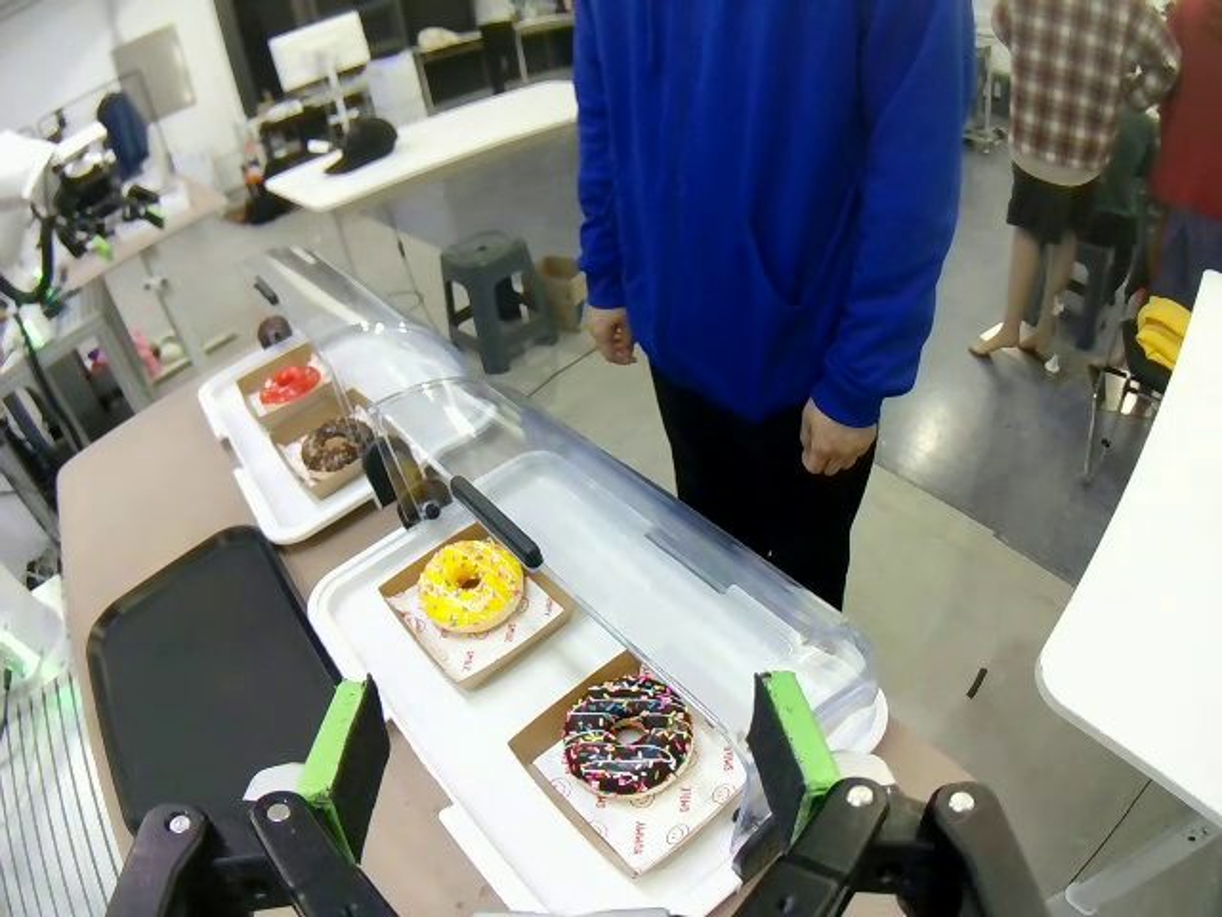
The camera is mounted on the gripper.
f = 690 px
[request] For a two-finger grasp, how wide is the dark sprinkled donut located at [634, 702], in millimetres? Answer in JSON.
[reply] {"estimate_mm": 91}
[request] Can I get the width of the yellow donut located at [472, 583], in millimetres? Answer in JSON.
[reply] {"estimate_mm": 95}
[request] Which is further into the scene, the yellow donut located at [472, 583] or the dark sprinkled donut located at [634, 702]? Answer in JSON.
[reply] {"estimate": "yellow donut"}
